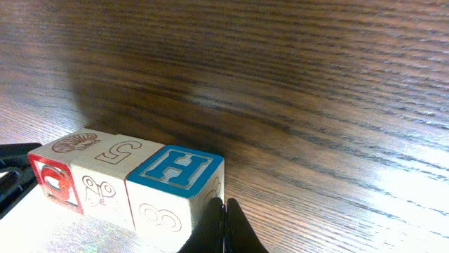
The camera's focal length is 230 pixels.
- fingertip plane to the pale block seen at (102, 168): 6 millimetres.
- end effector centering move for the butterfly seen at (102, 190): Left: 50 millimetres, up: 7 millimetres.
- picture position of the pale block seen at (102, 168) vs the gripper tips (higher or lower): Higher.
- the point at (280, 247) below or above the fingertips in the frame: Below.
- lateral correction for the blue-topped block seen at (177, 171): Left: 18 millimetres.
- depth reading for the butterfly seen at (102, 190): 95 millimetres.
